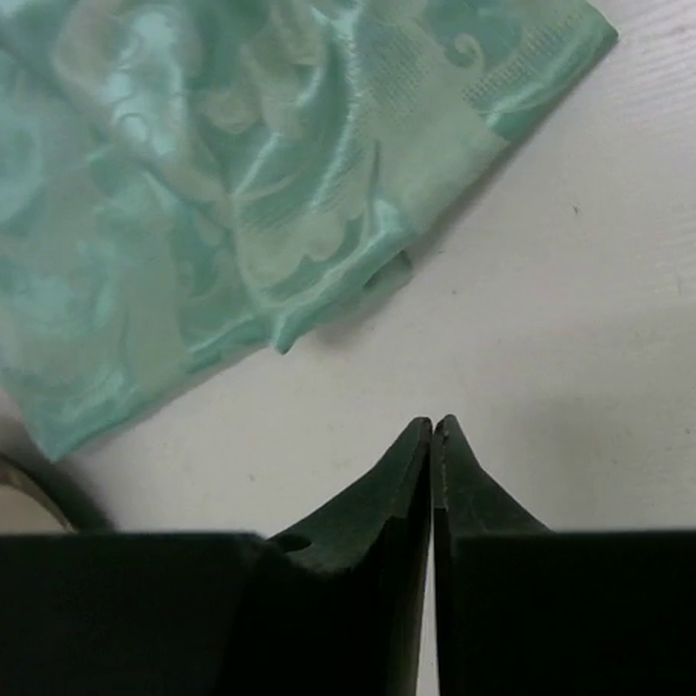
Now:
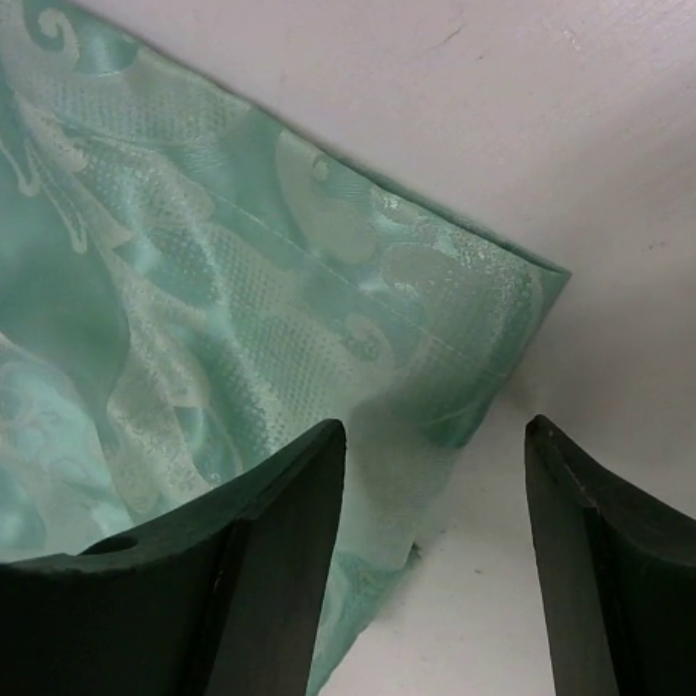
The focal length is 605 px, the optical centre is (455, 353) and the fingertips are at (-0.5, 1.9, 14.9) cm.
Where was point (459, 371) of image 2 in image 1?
[528, 80]
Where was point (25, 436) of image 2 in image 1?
[115, 80]
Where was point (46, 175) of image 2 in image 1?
out of view
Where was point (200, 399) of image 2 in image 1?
[318, 65]
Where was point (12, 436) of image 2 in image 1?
[105, 76]
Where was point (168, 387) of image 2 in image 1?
[293, 50]
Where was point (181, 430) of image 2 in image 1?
[297, 79]
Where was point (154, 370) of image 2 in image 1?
[285, 37]
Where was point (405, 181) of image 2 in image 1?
out of view
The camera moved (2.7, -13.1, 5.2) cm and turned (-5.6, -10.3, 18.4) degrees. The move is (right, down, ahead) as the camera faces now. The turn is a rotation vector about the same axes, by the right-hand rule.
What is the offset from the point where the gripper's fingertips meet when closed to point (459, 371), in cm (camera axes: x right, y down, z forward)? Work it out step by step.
Same point in image 1: (528, 80)
Lens distortion: small
Without the rotation = (528, 80) rotated by (5.6, 10.3, -18.4) degrees = (538, -30)
Disparity in y = -30 - 371 = -401 px
Pixels from centre = -30 - 353 = -383 px
Depth = (focal length * move down - pixels from centre * move ahead) / disparity = (605 * (-13.1) - (-383) * 5.2) / (-401) = (-7925.5 - (-1991.6)) / (-401) = -5933.9 / (-401) = 14.8 cm
Right of the camera = (x - centre x) * depth / focal length = (459 - 455) * 14.8 / 605 = 0.1 cm
Down from the camera = (y - centre y) * depth / focal length = (371 - 353) * 14.8 / 605 = 0.4 cm
From the fingertips = (right, down, depth) - fingertips = (0.1, 0.4, 14.8) - (-0.5, 1.9, 14.9) = (0.6, -1.5, -0.1) cm
Between the fingers? maybe
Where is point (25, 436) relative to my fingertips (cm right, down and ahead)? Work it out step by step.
Same point in image 1: (115, 80)
Lens distortion: small
Without the rotation = (115, 80) rotated by (5.6, 10.3, -18.4) degrees = (163, 136)
Disparity in y = 136 - 436 = -300 px
Pixels from centre = 136 - 353 = -217 px
Depth = (focal length * move down - pixels from centre * move ahead) / disparity = (605 * (-13.1) - (-217) * 5.2) / (-300) = (-7925.5 - (-1128.4)) / (-300) = -6797.1 / (-300) = 22.7 cm
Right of the camera: about -16.4 cm
Down from the camera: about 3.2 cm
From the fingertips = (right, down, depth) - fingertips = (-16.4, 3.2, 22.7) - (-0.5, 1.9, 14.9) = (-15.9, 1.3, 7.8) cm
Between the fingers? no
